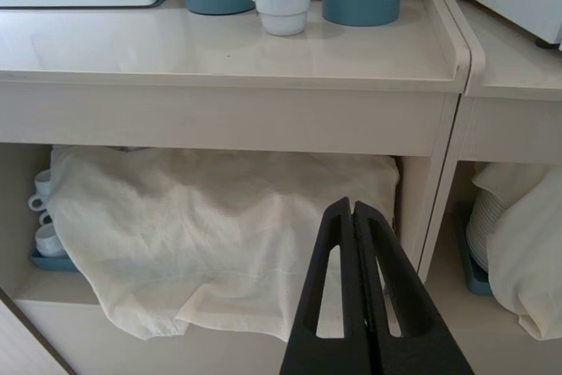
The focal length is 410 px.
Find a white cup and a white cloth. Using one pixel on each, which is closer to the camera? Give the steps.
White cup: at (38, 200), depth ≈ 87.4 cm
White cloth: at (186, 224), depth ≈ 77.0 cm
Depths: 77.0 < 87.4
Closer to the camera: white cloth
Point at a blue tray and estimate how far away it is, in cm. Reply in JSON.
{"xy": [476, 275], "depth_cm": 83.0}
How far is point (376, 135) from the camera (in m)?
0.504
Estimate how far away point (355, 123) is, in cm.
49.4
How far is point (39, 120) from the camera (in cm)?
52.5
